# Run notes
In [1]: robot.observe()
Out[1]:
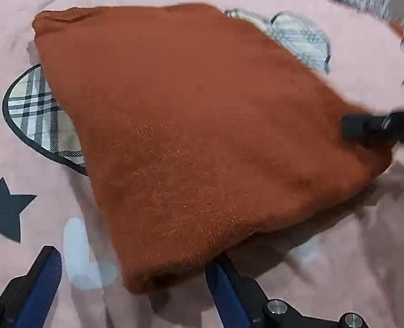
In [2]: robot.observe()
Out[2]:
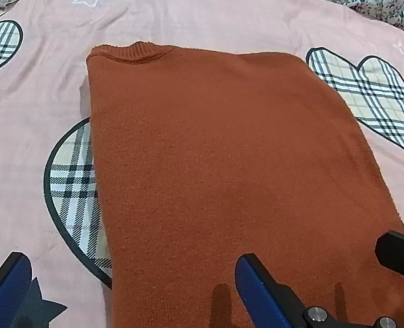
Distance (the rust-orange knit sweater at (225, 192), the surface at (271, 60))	18 cm
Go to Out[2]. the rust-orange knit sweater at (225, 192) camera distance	19 cm
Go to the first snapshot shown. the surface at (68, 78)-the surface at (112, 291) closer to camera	the surface at (112, 291)
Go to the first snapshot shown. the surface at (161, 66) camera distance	21 cm
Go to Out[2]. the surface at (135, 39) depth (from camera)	33 cm
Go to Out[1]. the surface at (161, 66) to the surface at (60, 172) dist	11 cm
